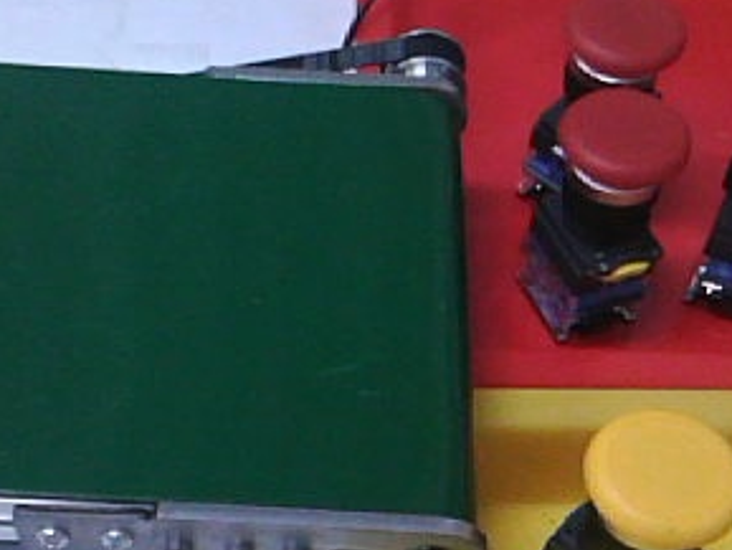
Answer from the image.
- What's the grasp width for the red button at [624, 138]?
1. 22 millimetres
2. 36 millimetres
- 2
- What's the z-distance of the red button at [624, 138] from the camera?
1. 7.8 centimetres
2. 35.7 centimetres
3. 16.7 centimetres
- 2
